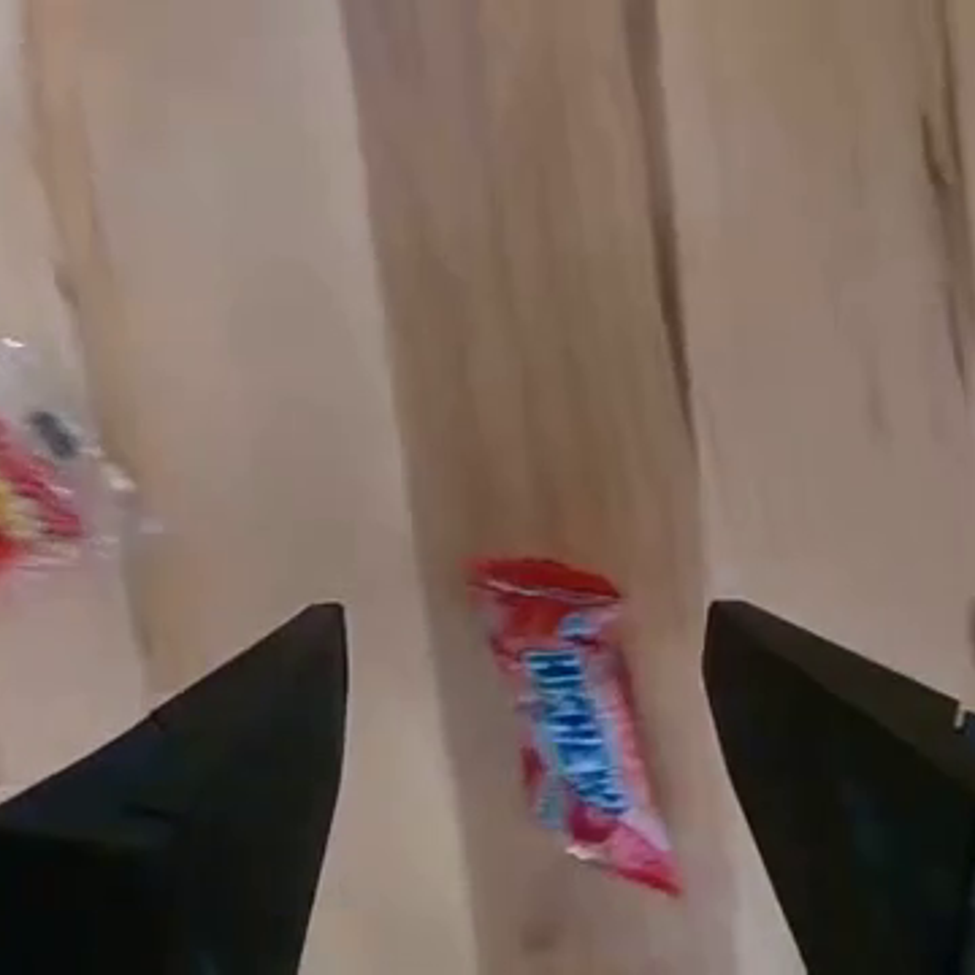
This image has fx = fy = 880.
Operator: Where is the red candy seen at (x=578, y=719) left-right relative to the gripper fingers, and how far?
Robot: right 0.8 cm
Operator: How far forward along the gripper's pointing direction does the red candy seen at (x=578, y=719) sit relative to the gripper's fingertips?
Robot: 2.3 cm
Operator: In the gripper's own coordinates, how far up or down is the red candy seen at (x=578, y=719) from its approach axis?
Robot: down 2.8 cm
